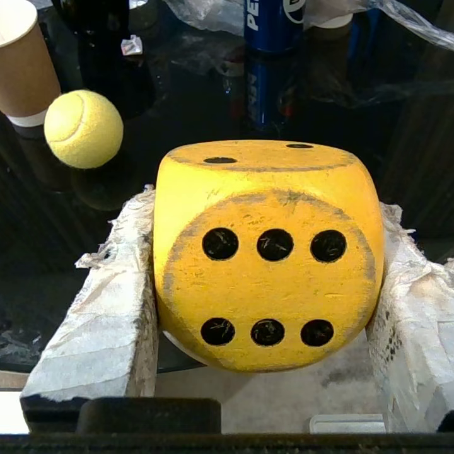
4 cm wide hole, the tennis ball pass or not
Answer yes or no. no
What depth would a depth sensor at the camera report for the tennis ball (centimeters)? Estimated at 32.6 cm.
